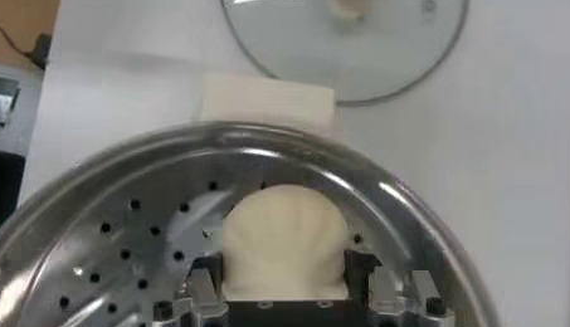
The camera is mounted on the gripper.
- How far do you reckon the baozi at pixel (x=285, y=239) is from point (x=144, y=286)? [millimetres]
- 123 millimetres.
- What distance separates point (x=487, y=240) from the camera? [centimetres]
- 45.1 centimetres.
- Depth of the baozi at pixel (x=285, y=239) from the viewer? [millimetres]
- 214 millimetres.
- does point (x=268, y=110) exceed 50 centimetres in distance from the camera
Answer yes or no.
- No.
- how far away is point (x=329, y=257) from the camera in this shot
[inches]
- 8.4 inches.
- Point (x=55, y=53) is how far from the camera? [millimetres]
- 433 millimetres.
